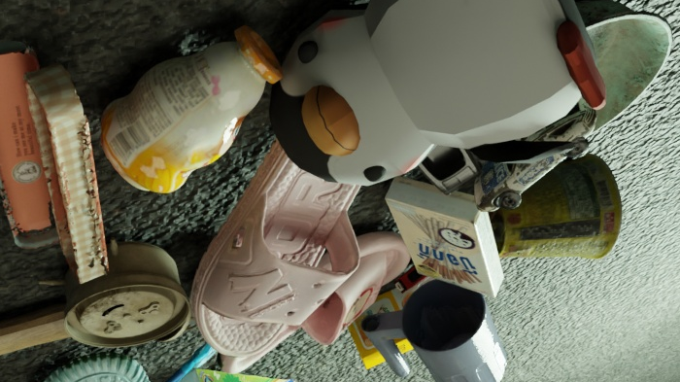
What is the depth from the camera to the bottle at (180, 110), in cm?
51.4
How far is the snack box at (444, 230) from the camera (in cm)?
78.1
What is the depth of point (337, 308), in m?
0.770
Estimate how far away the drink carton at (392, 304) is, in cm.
95.6
